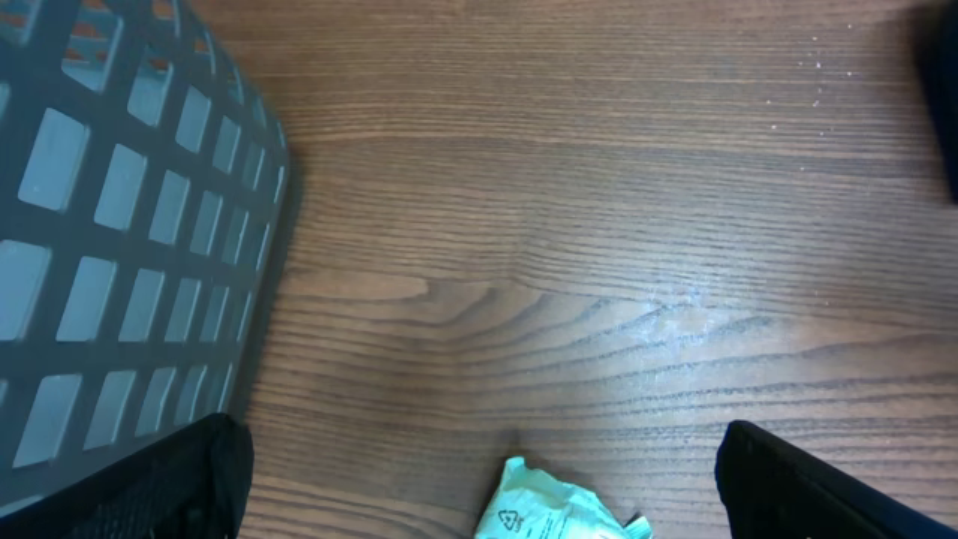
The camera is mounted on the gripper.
**What two moves in the plane normal to the approach direction would put the TCP in line with the green packet @ 541,508?
Options: 30 mm left, then 133 mm down | 30 mm right, then 133 mm up | 30 mm left, then 133 mm up | 30 mm right, then 133 mm down**
30 mm right, then 133 mm down

**what's the forward distance to the green packet @ 541,508 from the fingertips along the approach axis
Options: 88 mm | 157 mm**
88 mm

